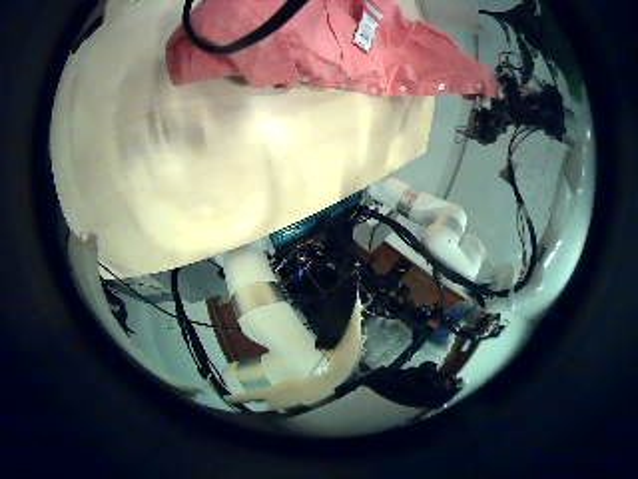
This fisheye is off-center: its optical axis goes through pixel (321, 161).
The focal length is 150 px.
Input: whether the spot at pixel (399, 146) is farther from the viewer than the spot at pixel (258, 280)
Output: yes
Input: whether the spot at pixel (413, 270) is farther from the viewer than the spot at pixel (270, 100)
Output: yes
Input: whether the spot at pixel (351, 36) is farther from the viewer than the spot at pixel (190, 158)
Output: yes
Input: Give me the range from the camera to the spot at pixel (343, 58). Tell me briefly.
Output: I'd say 21.1 centimetres.
